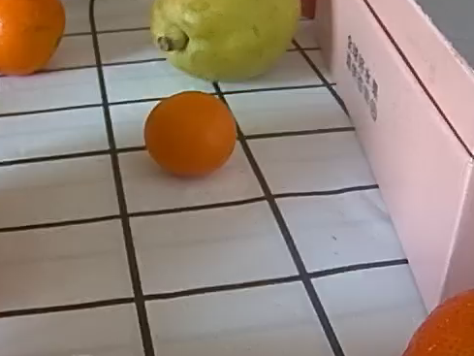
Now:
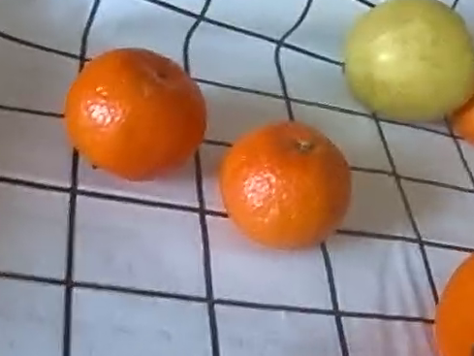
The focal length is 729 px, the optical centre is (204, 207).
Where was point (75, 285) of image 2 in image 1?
out of view
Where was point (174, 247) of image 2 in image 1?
out of view
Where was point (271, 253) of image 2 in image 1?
out of view
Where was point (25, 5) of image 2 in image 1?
out of view
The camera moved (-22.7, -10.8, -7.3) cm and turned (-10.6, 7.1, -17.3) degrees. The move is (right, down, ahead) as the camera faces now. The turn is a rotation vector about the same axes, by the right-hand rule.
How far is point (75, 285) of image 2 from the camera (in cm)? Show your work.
In image 1: out of view, so can't triangulate
Depth by eye ~ 22.6 cm
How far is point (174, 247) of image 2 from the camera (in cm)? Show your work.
In image 1: out of view, so can't triangulate
Depth by eye ~ 24.9 cm
